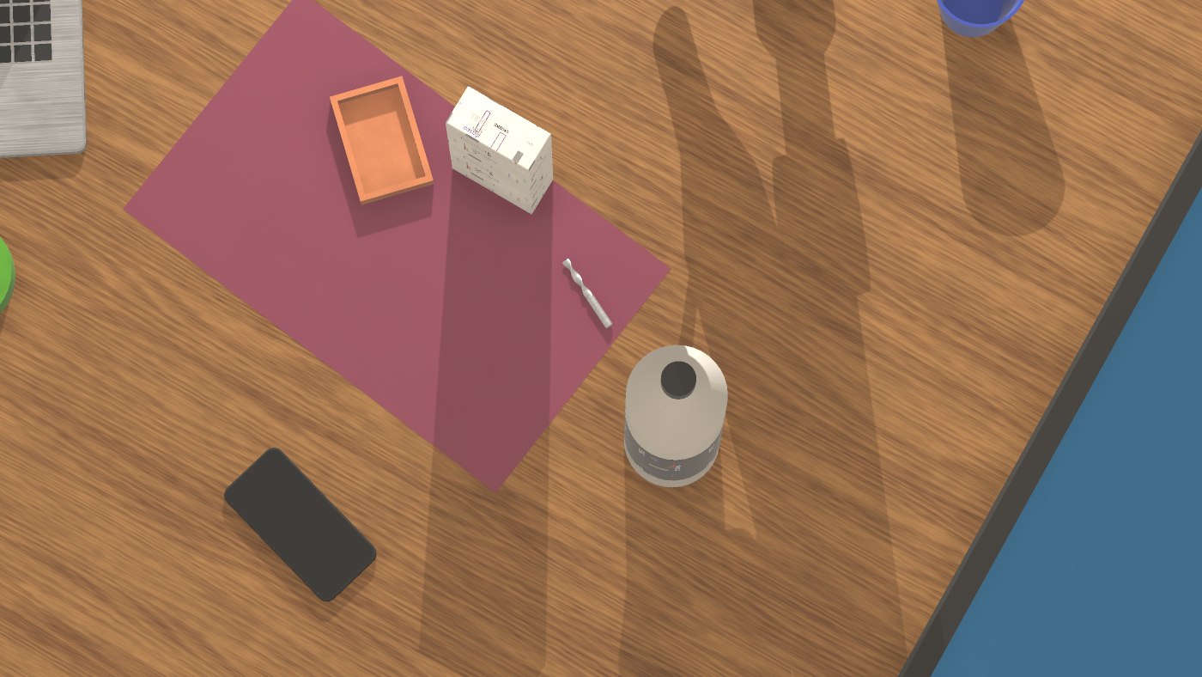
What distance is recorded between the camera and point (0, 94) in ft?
12.280

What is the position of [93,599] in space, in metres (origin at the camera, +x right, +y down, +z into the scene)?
(-0.463, 0.237, 3.665)

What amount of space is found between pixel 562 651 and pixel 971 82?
2.153ft

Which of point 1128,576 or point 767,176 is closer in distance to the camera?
point 767,176

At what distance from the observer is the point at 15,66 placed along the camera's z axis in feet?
12.298

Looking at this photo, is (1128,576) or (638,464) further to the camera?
(1128,576)

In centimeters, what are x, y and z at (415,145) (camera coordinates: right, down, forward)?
(-17.3, -17.9, 374.3)

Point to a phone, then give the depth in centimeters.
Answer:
(300, 524), 367.0 centimeters

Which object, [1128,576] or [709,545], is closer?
[709,545]

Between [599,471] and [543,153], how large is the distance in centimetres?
30.9

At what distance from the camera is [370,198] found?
3722 mm

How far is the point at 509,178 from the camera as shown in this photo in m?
3.638

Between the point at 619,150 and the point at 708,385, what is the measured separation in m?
0.386

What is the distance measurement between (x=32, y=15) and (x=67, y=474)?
43.5 cm

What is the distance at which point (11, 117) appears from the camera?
373.9 centimetres

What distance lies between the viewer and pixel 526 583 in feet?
12.035

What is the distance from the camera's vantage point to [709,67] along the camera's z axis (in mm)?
3761

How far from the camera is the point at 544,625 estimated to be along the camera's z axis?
3661 millimetres

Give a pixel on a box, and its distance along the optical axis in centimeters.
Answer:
[500, 149], 356.4 centimeters
